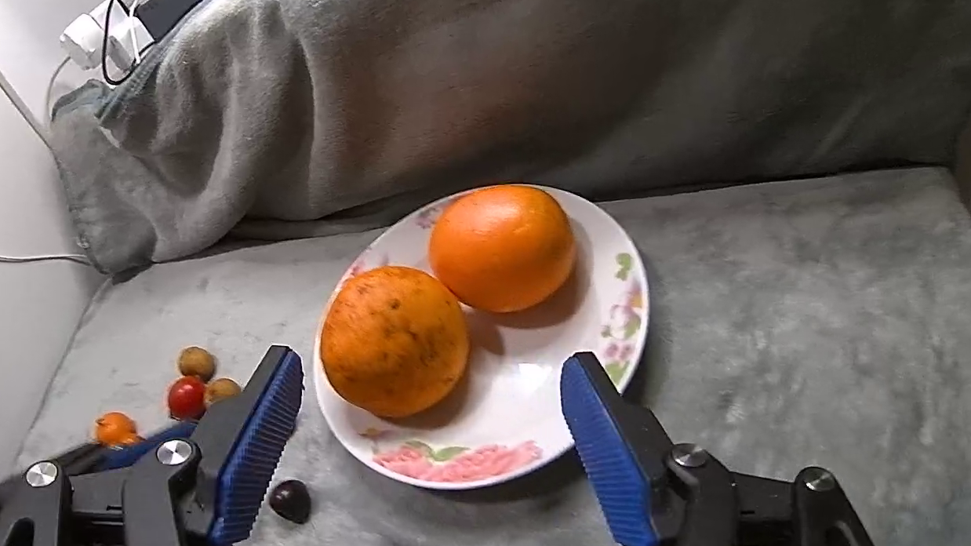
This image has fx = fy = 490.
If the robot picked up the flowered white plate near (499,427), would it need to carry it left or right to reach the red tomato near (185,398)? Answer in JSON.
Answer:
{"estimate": "left"}
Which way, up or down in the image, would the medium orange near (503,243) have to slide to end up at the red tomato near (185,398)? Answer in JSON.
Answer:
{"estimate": "down"}
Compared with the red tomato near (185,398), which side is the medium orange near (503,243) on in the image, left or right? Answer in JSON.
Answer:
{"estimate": "right"}
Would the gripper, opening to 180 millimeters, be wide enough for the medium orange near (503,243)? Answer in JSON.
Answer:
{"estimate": true}
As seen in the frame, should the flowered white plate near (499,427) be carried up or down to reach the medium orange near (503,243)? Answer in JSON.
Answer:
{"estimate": "up"}
